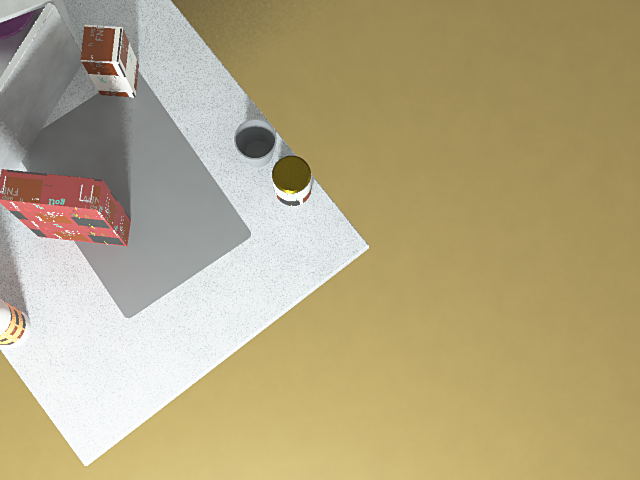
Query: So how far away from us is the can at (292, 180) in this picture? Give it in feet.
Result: About 7.4 ft.
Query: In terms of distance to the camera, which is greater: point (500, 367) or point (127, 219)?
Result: Point (500, 367).
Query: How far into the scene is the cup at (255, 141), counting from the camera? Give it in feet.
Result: About 7.8 ft.
